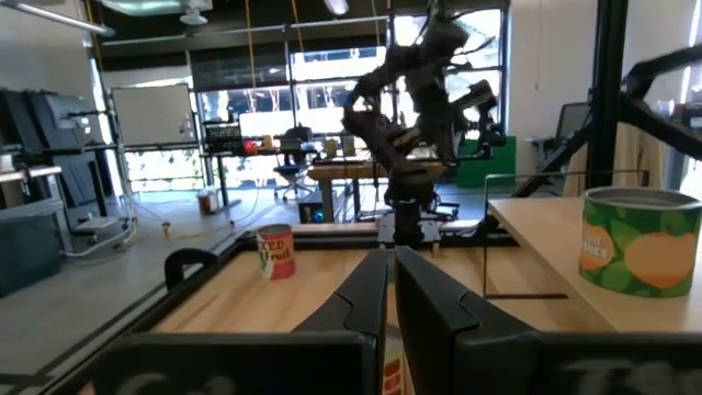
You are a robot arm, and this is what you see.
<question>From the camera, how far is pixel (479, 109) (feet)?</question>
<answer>Around 1.9 feet</answer>
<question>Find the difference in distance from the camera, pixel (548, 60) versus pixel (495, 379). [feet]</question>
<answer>Around 13.7 feet</answer>
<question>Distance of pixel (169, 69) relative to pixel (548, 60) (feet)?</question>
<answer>Around 15.6 feet</answer>
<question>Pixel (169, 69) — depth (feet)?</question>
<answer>Around 15.0 feet</answer>
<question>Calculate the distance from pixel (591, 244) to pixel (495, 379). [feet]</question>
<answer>Around 0.8 feet</answer>
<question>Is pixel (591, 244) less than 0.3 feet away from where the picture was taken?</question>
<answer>No</answer>
